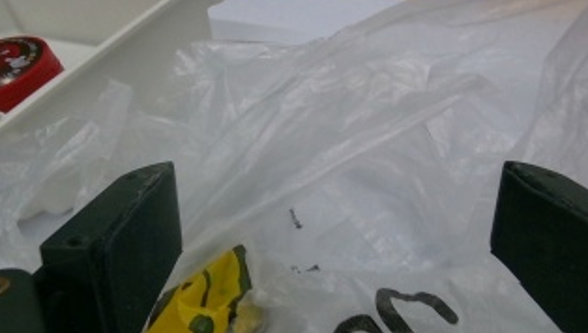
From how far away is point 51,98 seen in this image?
7.93 inches

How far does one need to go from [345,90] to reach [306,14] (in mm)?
230

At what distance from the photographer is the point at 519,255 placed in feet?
0.286

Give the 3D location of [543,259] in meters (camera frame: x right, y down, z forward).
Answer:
(0.051, 0.019, 0.079)

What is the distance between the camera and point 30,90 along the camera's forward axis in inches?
8.97

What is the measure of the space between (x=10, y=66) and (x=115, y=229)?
210 millimetres

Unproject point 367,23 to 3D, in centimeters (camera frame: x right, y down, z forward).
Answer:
(3.5, -6.8, 19.3)

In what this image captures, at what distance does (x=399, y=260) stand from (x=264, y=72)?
11.5cm

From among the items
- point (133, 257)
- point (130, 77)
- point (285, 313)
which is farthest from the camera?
point (130, 77)

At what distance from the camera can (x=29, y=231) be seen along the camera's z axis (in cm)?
24.4

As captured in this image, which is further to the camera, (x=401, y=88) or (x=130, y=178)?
(x=401, y=88)

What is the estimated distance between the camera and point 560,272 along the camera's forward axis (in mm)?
75

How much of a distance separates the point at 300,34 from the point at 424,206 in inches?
8.60

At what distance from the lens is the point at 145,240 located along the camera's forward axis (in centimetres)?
8.1

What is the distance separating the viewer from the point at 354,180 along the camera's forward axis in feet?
0.754

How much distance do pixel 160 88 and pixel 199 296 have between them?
0.156 meters

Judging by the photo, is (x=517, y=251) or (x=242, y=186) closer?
(x=517, y=251)

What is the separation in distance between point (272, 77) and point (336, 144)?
50 millimetres

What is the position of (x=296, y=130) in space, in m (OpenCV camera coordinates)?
(0.001, -0.016, 0.181)

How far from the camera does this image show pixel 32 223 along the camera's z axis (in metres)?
0.246

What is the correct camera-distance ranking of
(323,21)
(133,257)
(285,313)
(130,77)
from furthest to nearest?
(323,21) > (130,77) > (285,313) > (133,257)

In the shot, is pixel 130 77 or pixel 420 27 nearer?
pixel 420 27

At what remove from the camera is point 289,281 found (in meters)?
0.157
